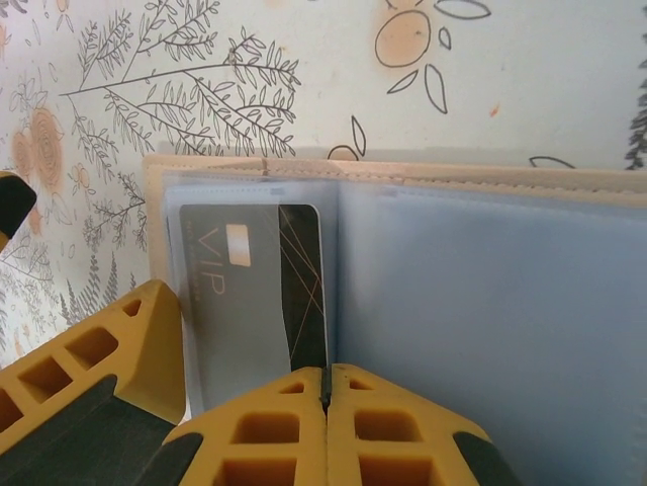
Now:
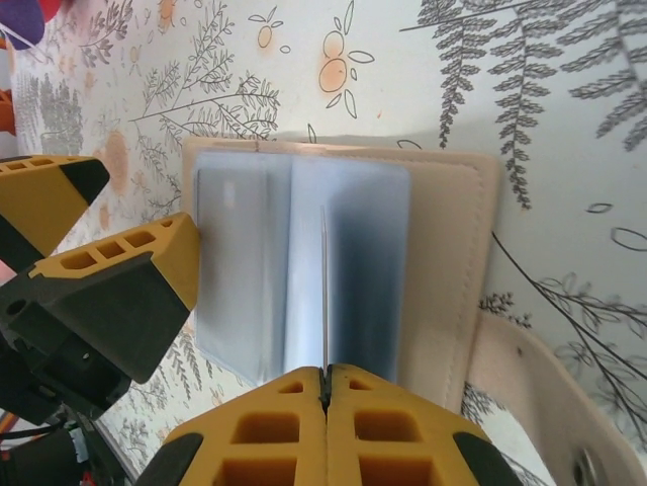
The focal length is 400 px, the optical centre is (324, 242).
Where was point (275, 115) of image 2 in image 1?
[291, 100]
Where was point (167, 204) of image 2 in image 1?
[120, 212]
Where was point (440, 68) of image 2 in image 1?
[641, 31]
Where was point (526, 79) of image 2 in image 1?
out of view
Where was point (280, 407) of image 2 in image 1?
on the gripper
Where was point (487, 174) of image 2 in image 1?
out of view
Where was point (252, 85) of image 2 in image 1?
[251, 51]
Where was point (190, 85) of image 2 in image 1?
[149, 48]
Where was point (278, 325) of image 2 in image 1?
hidden
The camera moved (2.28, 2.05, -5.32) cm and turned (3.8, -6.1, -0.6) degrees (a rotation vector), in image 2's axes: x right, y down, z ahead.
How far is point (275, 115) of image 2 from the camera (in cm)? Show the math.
In image 1: (291, 100)
Lens distortion: small
Corrected for the turn = (291, 100) rotated by (-3.8, 6.1, 0.6) degrees = (335, 129)
Parallax in x = 335 - 275 = 60 px
Pixels from centre = 335 - 324 = 11 px
Depth = (focal length * move right - pixels from centre * move ahead) / parallax = (400 * 2.28 - 11 * (-5.32)) / 60 = (912 - (-58.52)) / 60 = 970.52 / 60 = 16.2 cm
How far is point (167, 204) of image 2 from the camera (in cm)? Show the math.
In image 1: (120, 212)
Lens distortion: small
Corrected for the turn = (120, 212) rotated by (-3.8, 6.1, 0.6) degrees = (172, 238)
Parallax in y = 238 - 204 = 34 px
Pixels from centre = 238 - 242 = -4 px
Depth = (focal length * move down - pixels from centre * move ahead) / parallax = (400 * 2.05 - (-4) * (-5.32)) / 34 = (820 - 21.28) / 34 = 798.72 / 34 = 23.5 cm
